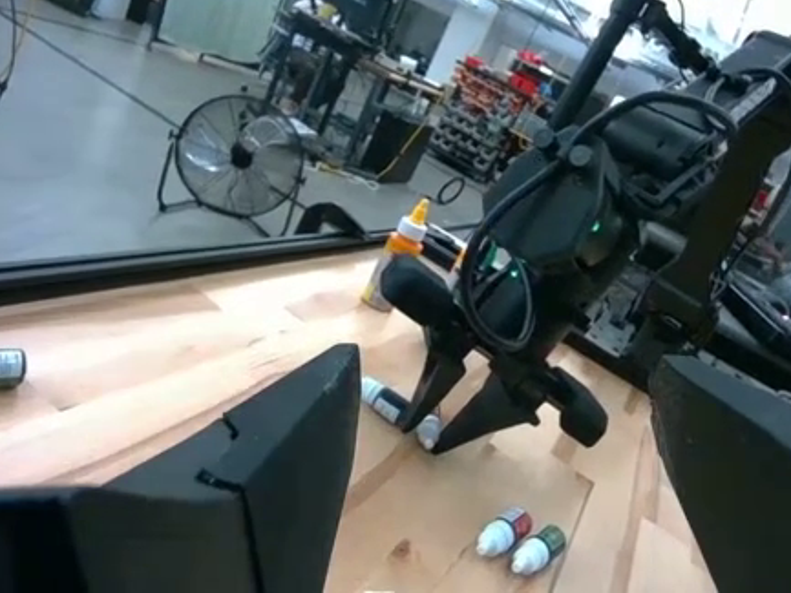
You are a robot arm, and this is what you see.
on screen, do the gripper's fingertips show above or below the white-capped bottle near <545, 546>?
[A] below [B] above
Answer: B
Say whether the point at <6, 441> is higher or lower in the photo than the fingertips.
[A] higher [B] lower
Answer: B
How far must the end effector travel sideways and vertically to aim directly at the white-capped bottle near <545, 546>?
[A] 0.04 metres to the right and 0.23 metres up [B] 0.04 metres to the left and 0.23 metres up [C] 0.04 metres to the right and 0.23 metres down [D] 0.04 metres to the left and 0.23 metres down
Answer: C
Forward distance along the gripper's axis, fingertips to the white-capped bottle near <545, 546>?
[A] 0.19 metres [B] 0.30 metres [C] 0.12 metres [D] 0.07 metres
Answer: A
